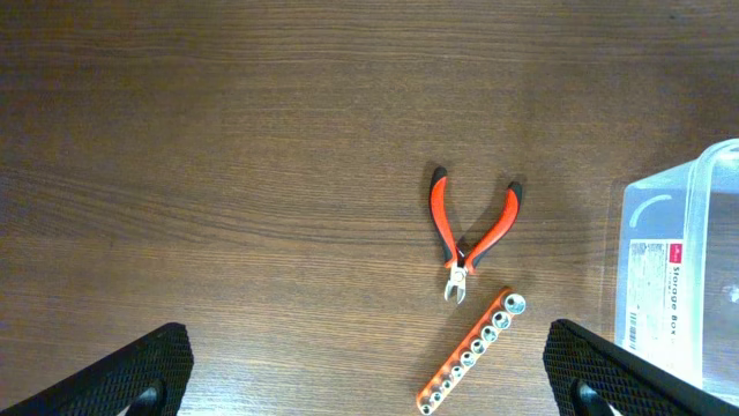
> Say the depth of the surface at (89, 312). Answer in a sentence.
The surface at (89, 312) appears at a camera distance of 0.347 metres.
> Report the point-to-point distance between the surface at (340, 46) and the surface at (89, 312). Answer in a sentence.
The segment joining the surface at (340, 46) and the surface at (89, 312) has a length of 0.340 metres.
> Please compute the straight-line distance between the surface at (325, 349) and the surface at (586, 234). Answer in a sentence.
The Euclidean distance from the surface at (325, 349) to the surface at (586, 234) measures 0.239 metres.
